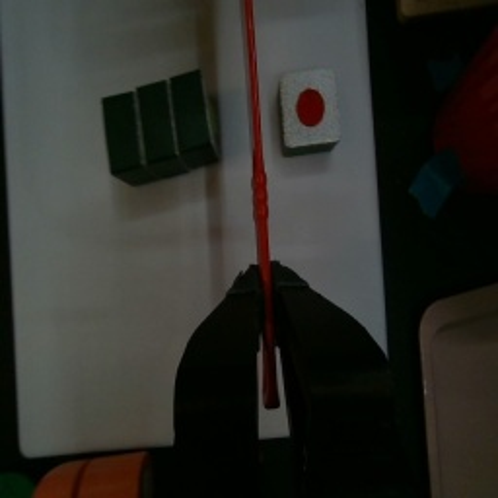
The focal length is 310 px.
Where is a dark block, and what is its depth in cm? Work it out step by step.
Location: (195, 117)
Edges: (175, 121), (212, 116)
Apparent span = sqrt((212 - 175)^2 + (121 - 116)^2) = 37 px
Real span: about 2.3 cm
Depth = focal length * real span / apparent span = 310 * 2.3 / 37 = 19.3 cm
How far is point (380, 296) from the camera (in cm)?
22.5
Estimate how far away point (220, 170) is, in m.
0.229
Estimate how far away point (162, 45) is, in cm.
23.2
